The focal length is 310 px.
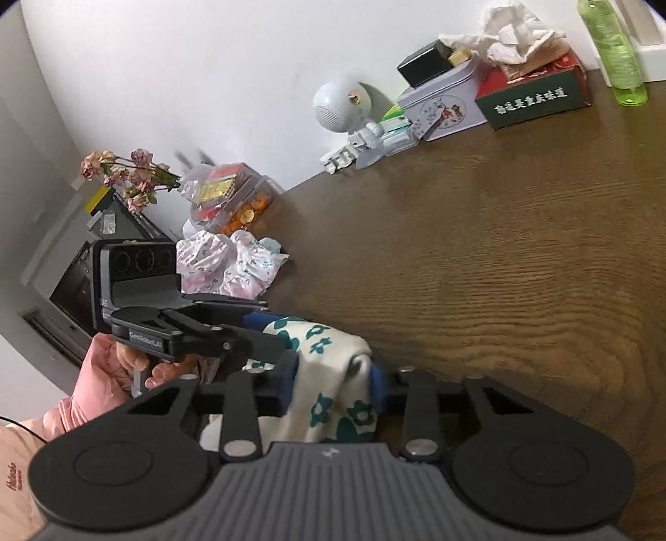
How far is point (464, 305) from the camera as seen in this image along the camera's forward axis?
0.146 m

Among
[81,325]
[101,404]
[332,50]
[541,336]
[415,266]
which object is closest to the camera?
[541,336]

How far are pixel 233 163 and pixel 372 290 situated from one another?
756 mm

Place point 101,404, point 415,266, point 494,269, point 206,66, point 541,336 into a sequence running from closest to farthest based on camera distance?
point 541,336 → point 494,269 → point 415,266 → point 101,404 → point 206,66

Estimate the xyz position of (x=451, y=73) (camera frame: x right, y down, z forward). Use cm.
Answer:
(11.5, -19.5, 24.4)

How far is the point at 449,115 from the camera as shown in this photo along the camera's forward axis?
280 mm

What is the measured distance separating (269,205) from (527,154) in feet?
2.271

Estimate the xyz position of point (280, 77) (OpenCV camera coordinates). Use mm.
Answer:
(-91, -336, 460)

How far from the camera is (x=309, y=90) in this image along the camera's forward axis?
1.497 feet

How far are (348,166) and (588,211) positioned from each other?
1.365 ft

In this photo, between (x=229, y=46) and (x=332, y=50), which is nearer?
(x=332, y=50)

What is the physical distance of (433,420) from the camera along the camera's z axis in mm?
64

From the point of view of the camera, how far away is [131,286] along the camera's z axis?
9.61 inches

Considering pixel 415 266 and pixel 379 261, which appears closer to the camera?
pixel 415 266

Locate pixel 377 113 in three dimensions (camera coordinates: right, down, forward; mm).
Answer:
(64, -228, 409)

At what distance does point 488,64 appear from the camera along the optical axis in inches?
9.29

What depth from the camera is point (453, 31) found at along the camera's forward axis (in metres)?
0.248

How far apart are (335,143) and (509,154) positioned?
383 mm

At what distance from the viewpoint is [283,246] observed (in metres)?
0.446

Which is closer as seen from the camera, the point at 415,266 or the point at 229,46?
the point at 415,266

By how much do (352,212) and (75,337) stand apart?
492.0 centimetres

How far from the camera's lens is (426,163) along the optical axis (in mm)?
292

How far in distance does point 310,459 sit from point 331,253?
10.13 inches
